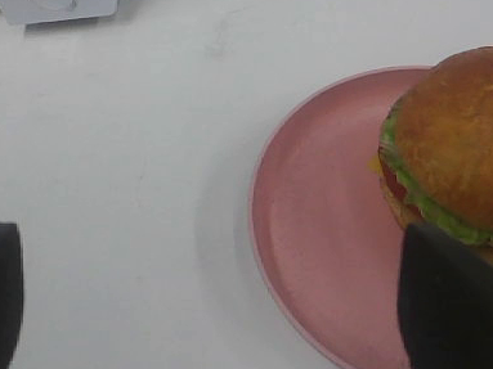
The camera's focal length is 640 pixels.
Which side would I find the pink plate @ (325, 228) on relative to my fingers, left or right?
right
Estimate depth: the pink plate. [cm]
38.8
